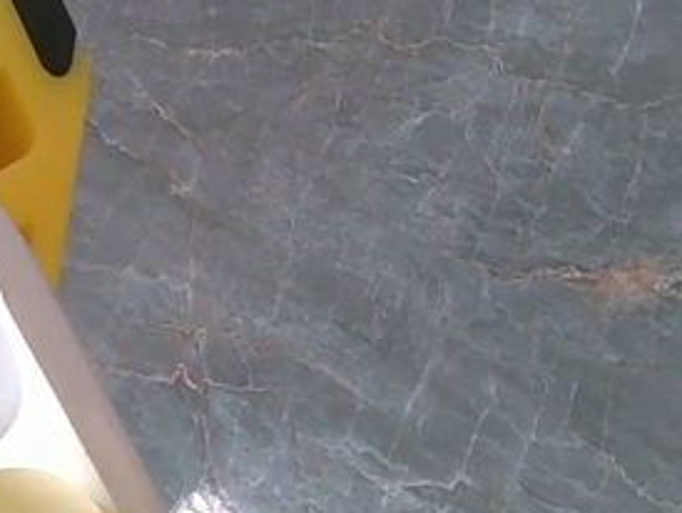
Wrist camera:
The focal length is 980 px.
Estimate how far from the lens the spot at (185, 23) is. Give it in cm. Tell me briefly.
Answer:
Along the camera's viewing axis, the spot at (185, 23) is 36.8 centimetres out.
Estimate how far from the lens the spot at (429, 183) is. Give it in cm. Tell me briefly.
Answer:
Along the camera's viewing axis, the spot at (429, 183) is 31.0 centimetres out.
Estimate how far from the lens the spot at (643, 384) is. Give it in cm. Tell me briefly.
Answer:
Along the camera's viewing axis, the spot at (643, 384) is 27.3 centimetres out.
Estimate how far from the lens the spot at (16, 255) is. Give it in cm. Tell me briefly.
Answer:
Along the camera's viewing axis, the spot at (16, 255) is 8.2 centimetres out.
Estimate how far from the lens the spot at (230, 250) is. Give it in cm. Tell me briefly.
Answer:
Along the camera's viewing axis, the spot at (230, 250) is 34.2 centimetres out.
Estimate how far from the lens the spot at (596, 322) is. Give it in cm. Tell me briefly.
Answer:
Along the camera's viewing axis, the spot at (596, 322) is 28.1 centimetres out.
